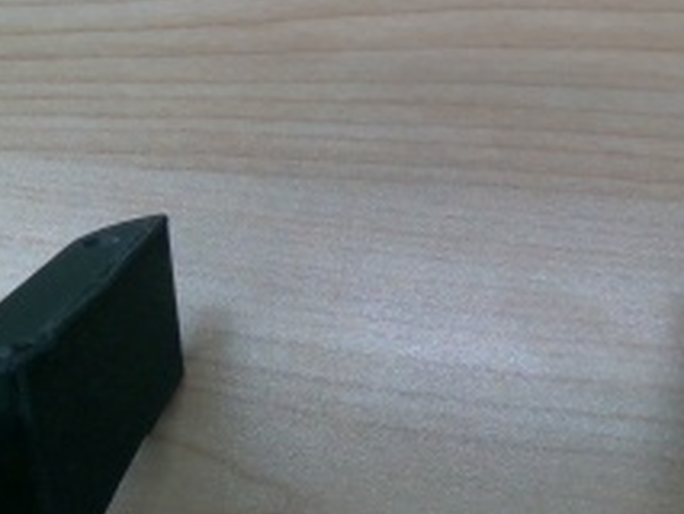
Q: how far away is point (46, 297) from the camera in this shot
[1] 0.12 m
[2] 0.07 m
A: 2
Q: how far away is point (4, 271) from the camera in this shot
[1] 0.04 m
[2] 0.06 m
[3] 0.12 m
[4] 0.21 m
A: 3
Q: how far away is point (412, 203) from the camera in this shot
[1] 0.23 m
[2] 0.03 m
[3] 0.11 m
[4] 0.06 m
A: 3
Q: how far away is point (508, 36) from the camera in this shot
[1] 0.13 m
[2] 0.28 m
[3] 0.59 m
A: 1
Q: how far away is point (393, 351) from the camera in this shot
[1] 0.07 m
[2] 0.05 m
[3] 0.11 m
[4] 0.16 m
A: 3
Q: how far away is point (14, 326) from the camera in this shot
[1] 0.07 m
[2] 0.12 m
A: 1
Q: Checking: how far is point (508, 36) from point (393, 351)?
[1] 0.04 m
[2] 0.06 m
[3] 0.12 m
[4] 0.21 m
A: 2
